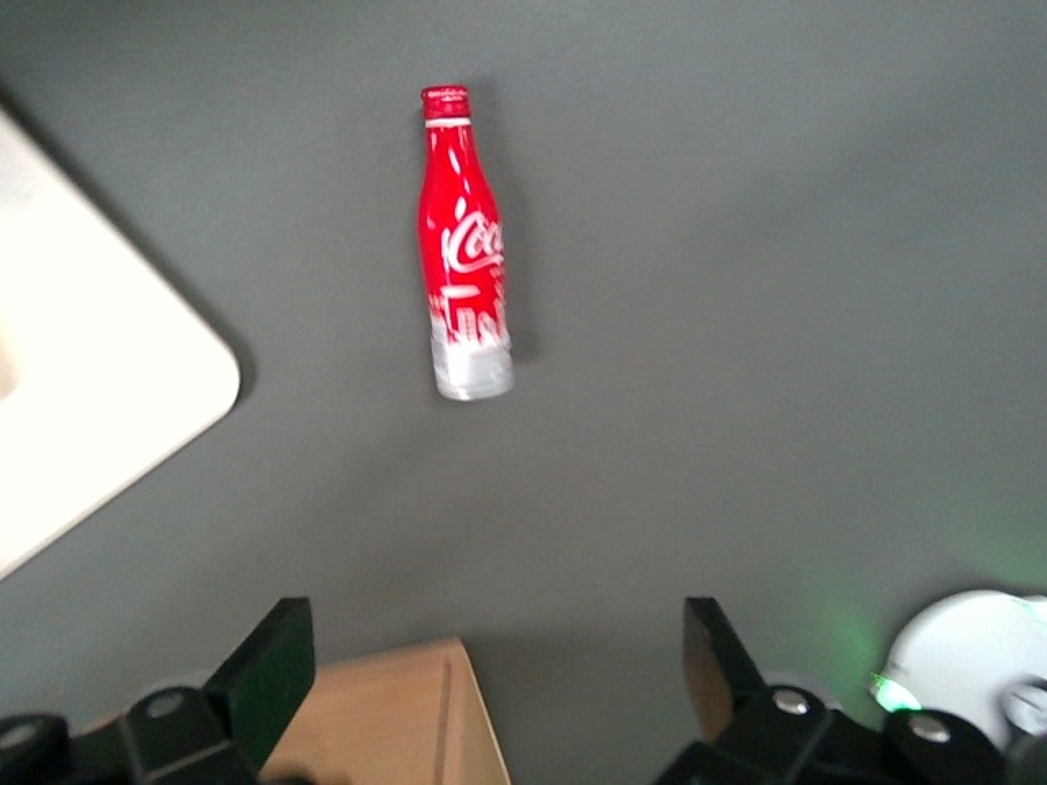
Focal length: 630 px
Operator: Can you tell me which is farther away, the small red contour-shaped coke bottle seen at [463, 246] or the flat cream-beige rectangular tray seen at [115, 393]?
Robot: the flat cream-beige rectangular tray
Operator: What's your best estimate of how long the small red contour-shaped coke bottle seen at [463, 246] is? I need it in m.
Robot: roughly 0.19 m
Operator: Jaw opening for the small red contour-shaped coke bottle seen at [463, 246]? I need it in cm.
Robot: roughly 5 cm
